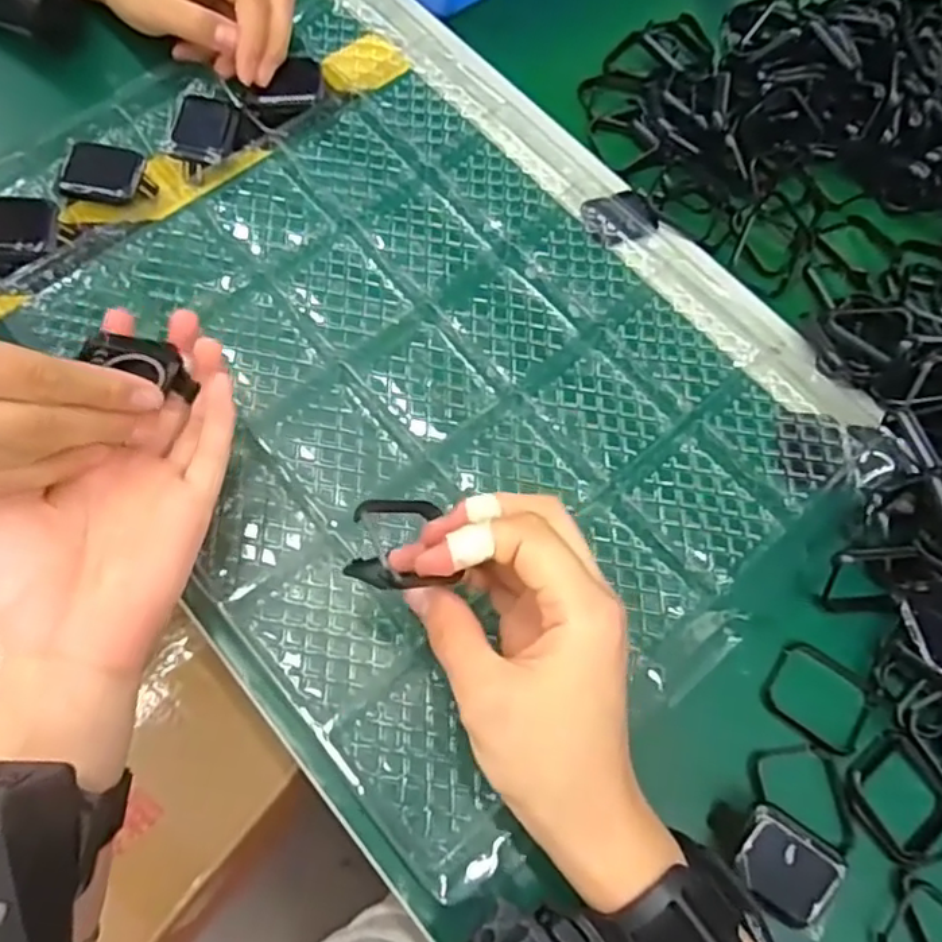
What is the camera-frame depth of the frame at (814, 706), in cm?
34.8
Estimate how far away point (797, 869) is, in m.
0.303
